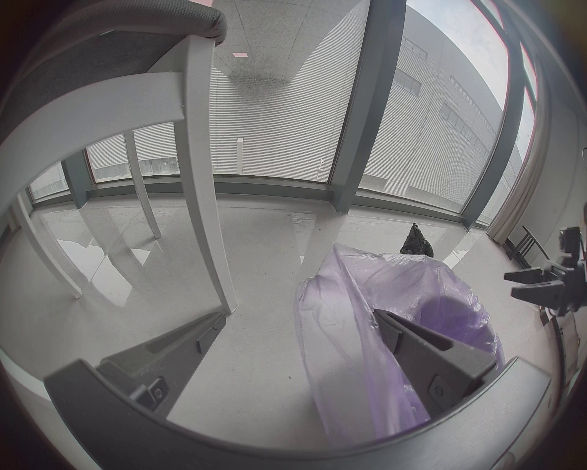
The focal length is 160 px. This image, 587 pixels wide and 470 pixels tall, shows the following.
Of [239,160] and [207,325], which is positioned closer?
[207,325]

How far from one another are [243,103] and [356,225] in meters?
0.691

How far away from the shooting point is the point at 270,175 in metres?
0.722

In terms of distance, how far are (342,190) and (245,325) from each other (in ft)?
1.990

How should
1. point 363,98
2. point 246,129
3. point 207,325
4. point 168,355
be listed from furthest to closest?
point 246,129, point 363,98, point 207,325, point 168,355

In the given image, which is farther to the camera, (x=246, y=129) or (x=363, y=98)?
(x=246, y=129)

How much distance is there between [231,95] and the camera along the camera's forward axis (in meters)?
0.463

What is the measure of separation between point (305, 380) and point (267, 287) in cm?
22.7

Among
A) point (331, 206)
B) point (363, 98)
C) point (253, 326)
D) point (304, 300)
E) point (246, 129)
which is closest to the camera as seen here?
point (253, 326)

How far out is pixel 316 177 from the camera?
755 millimetres

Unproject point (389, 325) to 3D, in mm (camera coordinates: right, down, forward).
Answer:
(52, 49, 71)

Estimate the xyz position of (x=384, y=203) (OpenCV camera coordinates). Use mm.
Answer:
(506, -178, 797)

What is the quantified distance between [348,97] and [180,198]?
33.41 inches

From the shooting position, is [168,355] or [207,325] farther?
[207,325]

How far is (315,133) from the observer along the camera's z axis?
0.614 metres

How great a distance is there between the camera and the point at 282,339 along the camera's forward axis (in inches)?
11.61

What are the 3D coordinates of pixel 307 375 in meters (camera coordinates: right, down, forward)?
(0.027, 0.273, 0.244)

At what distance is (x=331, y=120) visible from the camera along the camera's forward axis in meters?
0.579

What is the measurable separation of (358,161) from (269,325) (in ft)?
2.063

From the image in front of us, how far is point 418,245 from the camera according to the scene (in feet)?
1.266

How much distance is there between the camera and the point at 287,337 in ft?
0.979

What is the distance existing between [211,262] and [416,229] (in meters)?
0.519

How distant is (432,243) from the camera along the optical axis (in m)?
0.674
